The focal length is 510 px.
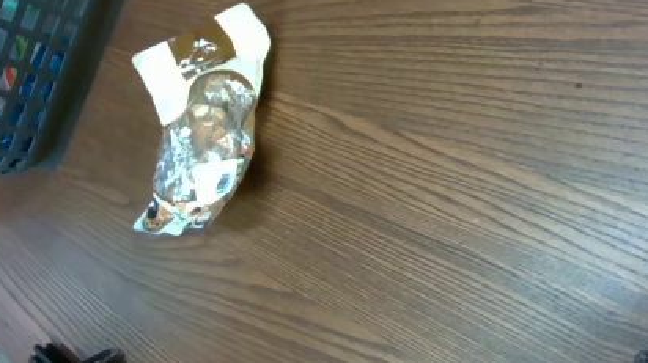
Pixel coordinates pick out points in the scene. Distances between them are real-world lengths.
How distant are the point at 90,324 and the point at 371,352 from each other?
0.376 m

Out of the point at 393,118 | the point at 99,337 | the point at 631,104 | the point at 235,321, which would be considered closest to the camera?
the point at 631,104

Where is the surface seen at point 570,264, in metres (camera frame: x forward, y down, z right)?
(0.333, 0.057, 0.169)

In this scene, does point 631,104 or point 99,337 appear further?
point 99,337

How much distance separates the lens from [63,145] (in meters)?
0.704

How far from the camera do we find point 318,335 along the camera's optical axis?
17.27 inches

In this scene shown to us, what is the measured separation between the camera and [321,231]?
0.454 meters

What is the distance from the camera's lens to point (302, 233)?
466 mm

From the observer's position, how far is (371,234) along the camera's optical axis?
425mm

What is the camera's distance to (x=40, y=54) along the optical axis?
0.633 meters

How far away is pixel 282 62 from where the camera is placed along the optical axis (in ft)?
1.685

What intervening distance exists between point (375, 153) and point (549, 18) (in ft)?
0.567

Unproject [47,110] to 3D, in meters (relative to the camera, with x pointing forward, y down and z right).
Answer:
(0.668, -0.087, -0.339)

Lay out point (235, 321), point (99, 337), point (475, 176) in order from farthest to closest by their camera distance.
point (99, 337)
point (235, 321)
point (475, 176)

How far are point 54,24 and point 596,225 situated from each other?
2.034 feet

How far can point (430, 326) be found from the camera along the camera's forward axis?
0.383m

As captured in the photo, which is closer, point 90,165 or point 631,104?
point 631,104

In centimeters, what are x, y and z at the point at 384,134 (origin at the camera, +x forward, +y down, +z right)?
(43.4, -4.0, 5.3)

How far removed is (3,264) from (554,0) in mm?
766

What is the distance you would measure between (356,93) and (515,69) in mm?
141

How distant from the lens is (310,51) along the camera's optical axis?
1.623 ft

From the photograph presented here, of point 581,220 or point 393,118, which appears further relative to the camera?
point 393,118

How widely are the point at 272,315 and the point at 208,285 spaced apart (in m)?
0.087
